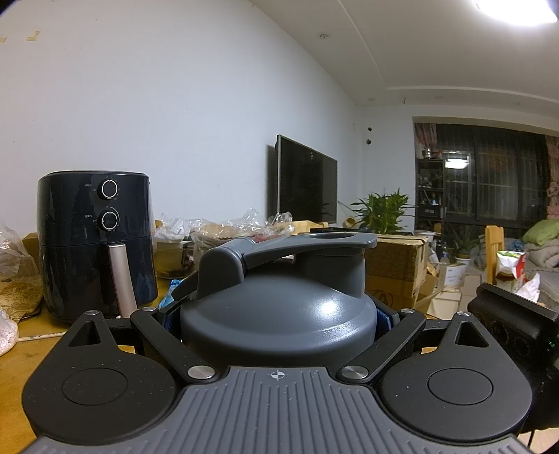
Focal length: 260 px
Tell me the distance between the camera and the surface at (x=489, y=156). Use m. approx. 2.48 m
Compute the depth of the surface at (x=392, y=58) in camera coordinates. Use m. approx. 1.81 m
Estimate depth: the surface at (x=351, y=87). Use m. approx. 2.51 m
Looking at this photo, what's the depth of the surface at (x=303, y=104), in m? approx. 1.86 m
